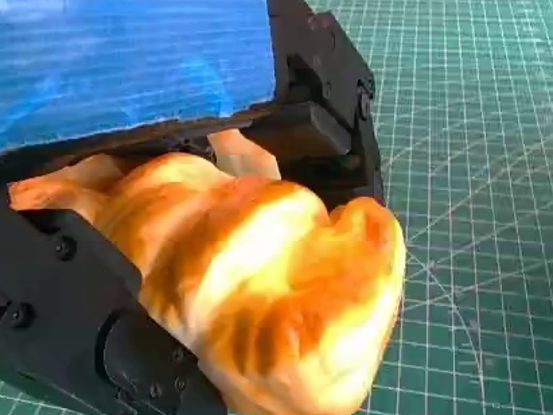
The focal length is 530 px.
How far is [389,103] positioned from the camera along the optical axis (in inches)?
12.20

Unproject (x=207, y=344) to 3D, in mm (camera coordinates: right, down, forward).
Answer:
(-14, 27, 106)

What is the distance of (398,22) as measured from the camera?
381 millimetres

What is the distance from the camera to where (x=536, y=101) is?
304 mm

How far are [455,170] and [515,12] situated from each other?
19.0cm

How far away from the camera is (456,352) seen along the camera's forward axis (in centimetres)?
19.5

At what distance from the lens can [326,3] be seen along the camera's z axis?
0.409 m

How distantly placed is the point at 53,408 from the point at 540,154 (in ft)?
0.827

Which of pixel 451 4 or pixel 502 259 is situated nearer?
pixel 502 259

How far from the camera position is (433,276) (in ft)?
0.721

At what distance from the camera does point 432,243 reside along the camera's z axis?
0.764 ft

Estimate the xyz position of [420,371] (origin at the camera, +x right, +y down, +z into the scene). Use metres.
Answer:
(0.052, 0.059, 0.191)

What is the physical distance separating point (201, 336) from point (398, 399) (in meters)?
0.106

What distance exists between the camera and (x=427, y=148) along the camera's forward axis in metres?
0.278

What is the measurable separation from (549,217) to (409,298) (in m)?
0.082

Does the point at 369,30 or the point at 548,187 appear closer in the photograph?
the point at 548,187

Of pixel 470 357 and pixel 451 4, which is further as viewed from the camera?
pixel 451 4

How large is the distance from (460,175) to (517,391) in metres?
0.112

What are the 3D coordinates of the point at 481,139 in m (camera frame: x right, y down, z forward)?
(0.109, -0.036, 0.282)

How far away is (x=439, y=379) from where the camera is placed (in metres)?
0.188
